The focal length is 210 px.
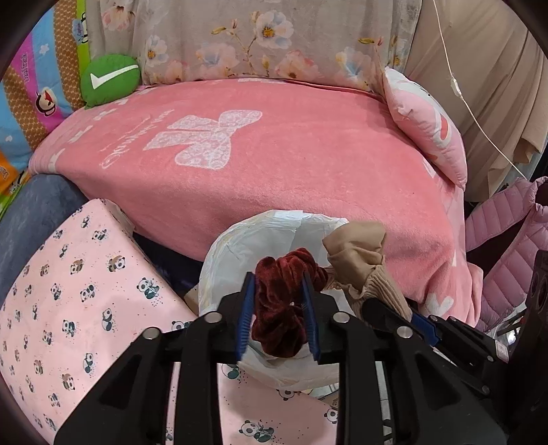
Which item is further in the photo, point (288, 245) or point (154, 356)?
point (288, 245)

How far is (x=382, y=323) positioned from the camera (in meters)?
0.11

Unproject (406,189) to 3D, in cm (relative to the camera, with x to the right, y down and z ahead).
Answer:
(24.7, -6.7, 35.3)

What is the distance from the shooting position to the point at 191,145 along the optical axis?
0.37 m

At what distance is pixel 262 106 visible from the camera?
20.65 inches

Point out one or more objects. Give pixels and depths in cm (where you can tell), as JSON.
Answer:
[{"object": "dark red velvet scrunchie", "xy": [281, 308], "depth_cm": 10.5}, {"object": "pink panda-print box", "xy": [68, 291]}, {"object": "pink blanket", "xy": [274, 164], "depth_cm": 35.7}]

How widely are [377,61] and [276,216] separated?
29.70 inches

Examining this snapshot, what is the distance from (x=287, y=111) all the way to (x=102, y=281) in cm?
56.2

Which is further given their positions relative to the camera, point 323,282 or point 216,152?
point 216,152

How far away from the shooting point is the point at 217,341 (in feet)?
0.23

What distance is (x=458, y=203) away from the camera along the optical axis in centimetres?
55.7

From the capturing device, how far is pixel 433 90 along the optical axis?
0.54m

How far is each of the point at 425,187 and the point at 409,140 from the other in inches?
8.58

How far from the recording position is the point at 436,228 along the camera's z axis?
1.009 ft

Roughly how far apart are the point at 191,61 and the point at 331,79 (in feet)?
2.03

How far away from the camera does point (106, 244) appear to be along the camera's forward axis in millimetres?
267

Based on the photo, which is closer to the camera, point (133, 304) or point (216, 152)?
point (133, 304)

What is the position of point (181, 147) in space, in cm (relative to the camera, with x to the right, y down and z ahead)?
(-19.3, -15.2, 36.6)
